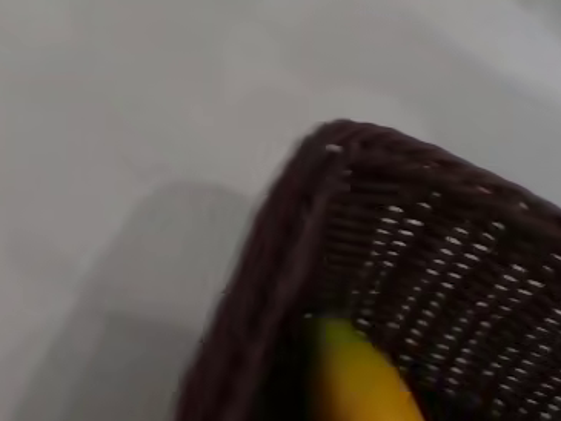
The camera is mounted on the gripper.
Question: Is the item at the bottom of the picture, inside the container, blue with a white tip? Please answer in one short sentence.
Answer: No, the item is yellow with a greenish tip.

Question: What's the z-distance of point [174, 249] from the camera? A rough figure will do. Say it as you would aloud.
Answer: Forty-four centimetres

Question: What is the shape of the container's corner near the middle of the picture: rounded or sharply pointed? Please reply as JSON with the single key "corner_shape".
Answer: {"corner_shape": "rounded"}

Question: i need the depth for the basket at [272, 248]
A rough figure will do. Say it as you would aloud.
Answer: Thirty-one centimetres

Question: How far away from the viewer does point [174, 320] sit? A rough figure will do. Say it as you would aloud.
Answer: Forty-two centimetres

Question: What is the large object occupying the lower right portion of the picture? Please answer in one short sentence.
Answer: It is a dark brown woven basket.

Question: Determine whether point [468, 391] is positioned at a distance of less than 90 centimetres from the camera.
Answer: Yes

